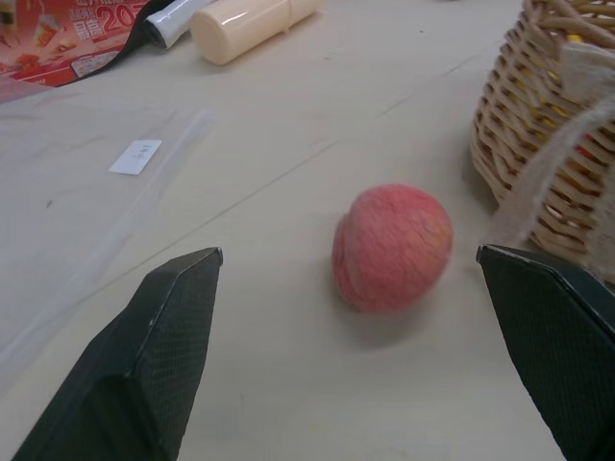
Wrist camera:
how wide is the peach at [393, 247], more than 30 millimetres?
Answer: Yep
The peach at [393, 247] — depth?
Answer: It's roughly 6.8 inches from the lens.
